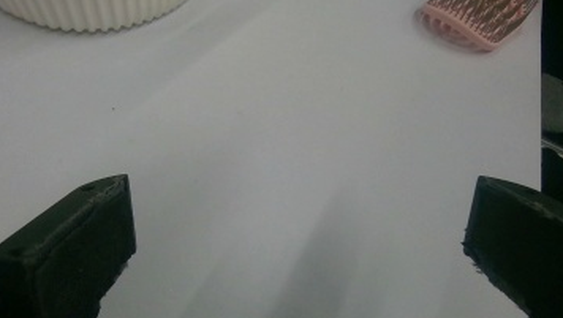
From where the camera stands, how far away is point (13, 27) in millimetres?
199

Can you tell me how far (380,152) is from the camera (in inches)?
7.86

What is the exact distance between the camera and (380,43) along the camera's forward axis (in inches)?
10.66

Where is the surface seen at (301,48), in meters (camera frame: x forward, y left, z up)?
(0.245, -0.014, 0.078)

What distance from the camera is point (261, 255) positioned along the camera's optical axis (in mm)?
148

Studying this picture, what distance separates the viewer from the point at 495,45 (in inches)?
11.35

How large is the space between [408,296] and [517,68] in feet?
0.78

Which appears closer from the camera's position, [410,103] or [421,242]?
[421,242]

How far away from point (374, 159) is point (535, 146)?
121 mm

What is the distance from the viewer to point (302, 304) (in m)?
0.14

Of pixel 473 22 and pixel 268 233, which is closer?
pixel 268 233

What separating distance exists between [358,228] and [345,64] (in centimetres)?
12.8

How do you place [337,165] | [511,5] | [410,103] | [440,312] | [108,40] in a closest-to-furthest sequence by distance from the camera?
[440,312] < [337,165] < [108,40] < [410,103] < [511,5]

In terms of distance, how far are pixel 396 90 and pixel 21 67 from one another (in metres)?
0.23

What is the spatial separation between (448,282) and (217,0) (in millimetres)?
240

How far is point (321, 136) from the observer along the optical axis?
198 millimetres

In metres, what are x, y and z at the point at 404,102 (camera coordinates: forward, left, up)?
(0.232, -0.081, 0.038)

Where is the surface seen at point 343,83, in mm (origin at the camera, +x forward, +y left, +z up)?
(231, -41, 50)

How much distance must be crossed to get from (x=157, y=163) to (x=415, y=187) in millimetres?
136

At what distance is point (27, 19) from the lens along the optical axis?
0.20 metres

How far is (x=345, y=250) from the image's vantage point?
0.516 feet

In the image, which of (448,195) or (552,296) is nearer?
(552,296)

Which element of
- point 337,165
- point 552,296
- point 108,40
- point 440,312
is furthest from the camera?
point 108,40
